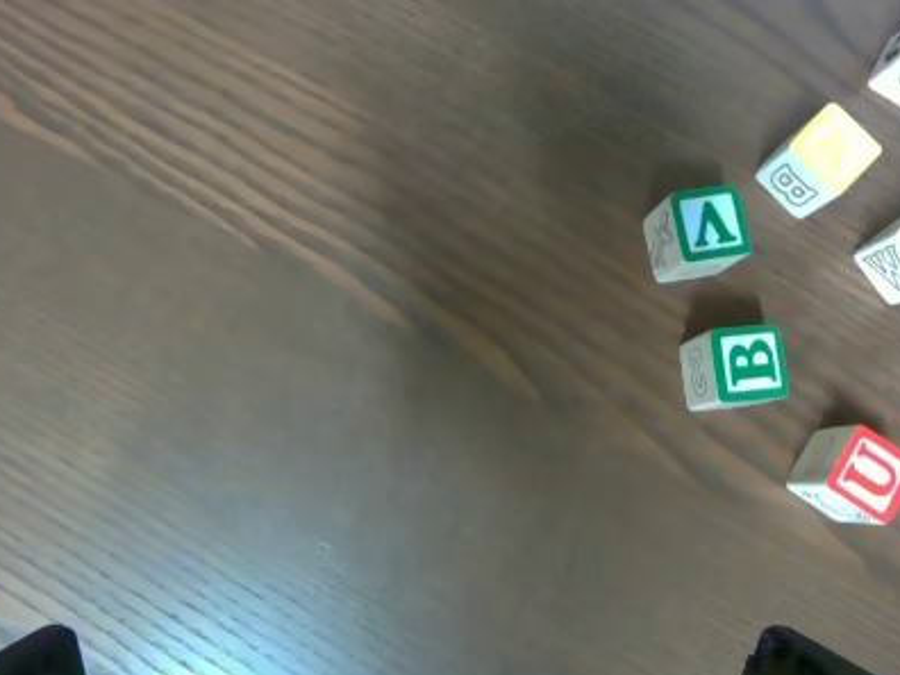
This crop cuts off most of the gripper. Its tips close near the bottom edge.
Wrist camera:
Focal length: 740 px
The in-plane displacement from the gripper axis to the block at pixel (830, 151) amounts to 177 mm to the right and 35 mm up.
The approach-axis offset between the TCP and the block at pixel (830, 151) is 254 mm.
